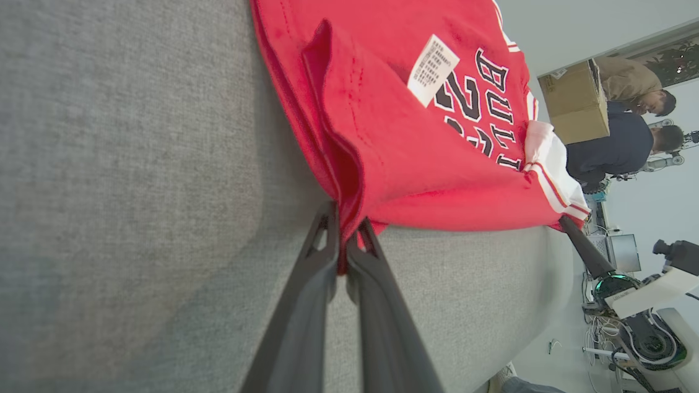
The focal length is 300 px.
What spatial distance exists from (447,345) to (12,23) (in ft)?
0.855

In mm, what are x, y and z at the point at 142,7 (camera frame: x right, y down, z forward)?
(-68, -62, 93)

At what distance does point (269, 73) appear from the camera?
4.91 inches

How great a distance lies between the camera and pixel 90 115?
0.081 meters

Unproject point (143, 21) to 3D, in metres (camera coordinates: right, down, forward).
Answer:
(-0.067, -0.057, 0.093)

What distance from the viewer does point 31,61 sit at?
7.2cm

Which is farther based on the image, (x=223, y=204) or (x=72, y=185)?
(x=223, y=204)

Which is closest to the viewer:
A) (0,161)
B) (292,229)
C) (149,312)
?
(0,161)

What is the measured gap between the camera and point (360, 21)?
17.5 centimetres

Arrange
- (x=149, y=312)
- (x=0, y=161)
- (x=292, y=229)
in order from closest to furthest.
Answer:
(x=0, y=161) < (x=149, y=312) < (x=292, y=229)

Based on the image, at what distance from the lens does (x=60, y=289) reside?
0.240ft

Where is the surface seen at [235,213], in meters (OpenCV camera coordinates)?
(-0.042, 0.006, 0.110)

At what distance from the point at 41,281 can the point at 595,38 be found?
3.887 feet

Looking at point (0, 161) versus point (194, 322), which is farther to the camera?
point (194, 322)

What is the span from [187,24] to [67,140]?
0.057m

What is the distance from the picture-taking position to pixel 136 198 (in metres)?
0.087

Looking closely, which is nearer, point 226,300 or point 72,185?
point 72,185

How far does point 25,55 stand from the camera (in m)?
0.071

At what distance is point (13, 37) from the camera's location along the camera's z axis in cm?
6.9

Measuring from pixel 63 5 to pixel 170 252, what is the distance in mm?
79

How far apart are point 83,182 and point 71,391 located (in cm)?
5.7

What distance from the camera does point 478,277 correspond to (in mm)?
257

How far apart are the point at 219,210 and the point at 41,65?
64 millimetres
